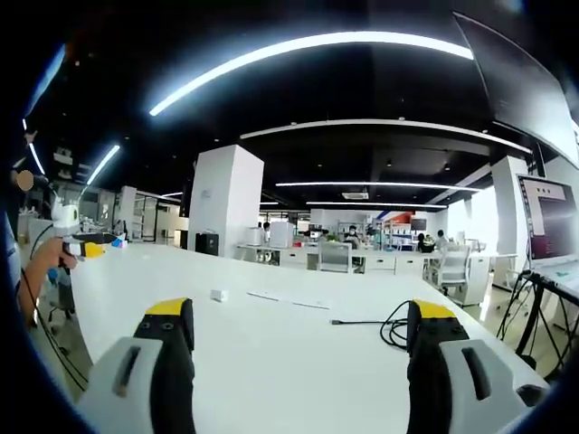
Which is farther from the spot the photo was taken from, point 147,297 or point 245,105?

point 245,105

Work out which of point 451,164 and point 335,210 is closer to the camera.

point 451,164

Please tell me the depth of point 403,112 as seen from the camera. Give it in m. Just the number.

2.37

